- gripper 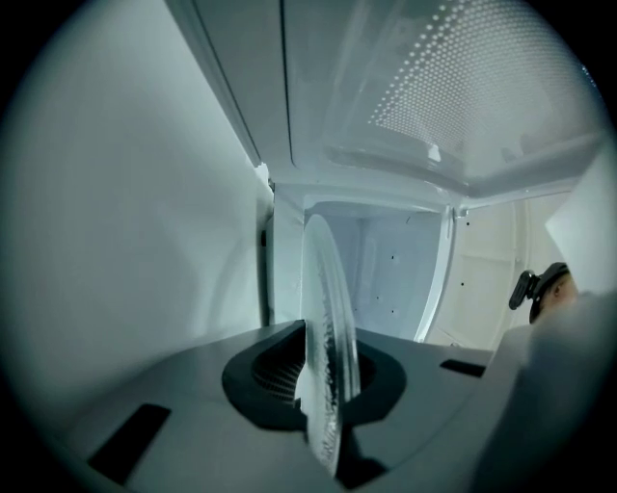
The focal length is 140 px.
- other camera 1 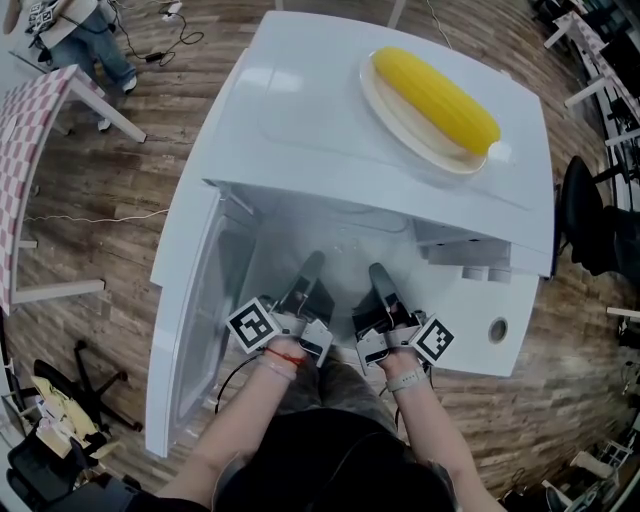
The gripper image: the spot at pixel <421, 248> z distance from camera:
18cm
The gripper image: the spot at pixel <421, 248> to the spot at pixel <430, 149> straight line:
16cm
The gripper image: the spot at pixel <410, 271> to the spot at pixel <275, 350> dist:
24cm
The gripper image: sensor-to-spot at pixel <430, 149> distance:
7cm
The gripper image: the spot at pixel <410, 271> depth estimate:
21cm
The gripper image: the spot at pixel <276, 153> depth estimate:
8cm
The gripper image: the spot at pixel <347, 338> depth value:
7cm
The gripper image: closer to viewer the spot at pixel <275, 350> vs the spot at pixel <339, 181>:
The spot at pixel <275, 350>
